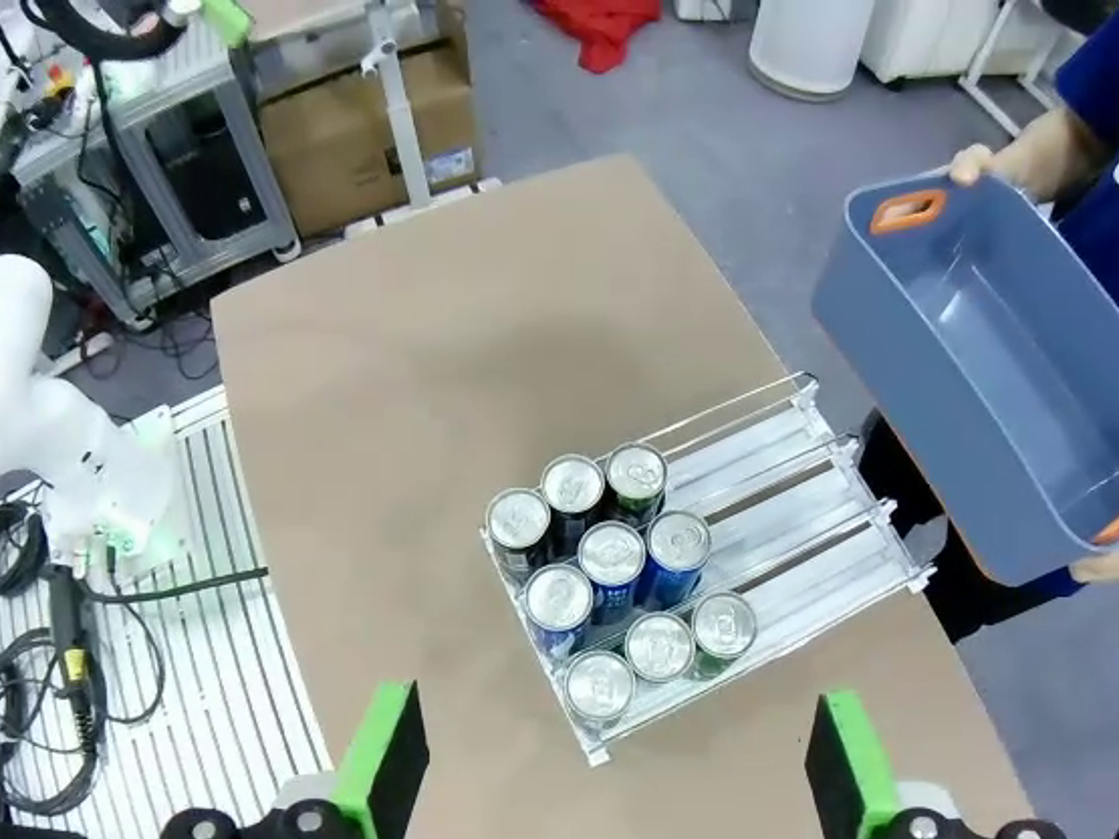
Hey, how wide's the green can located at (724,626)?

4.6 centimetres.

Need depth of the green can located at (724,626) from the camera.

53.0 centimetres.

